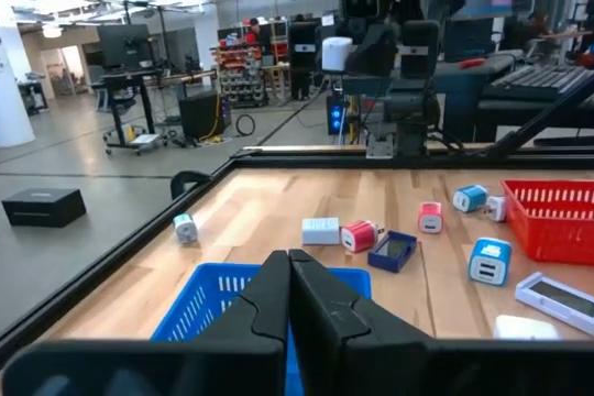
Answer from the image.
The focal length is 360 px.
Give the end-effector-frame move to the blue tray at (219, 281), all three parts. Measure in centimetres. 4.4 centimetres left, then 12.8 centimetres down, then 19.1 centimetres forward
